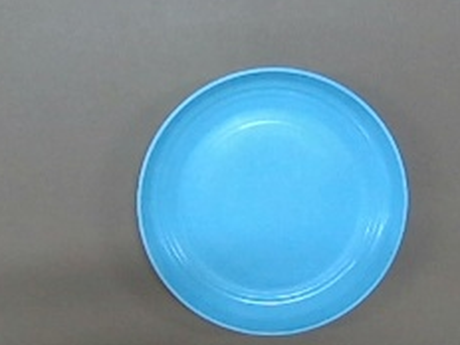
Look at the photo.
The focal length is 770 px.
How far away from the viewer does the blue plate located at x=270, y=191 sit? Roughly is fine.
23 in.
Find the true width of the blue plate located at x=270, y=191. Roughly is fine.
8 in.
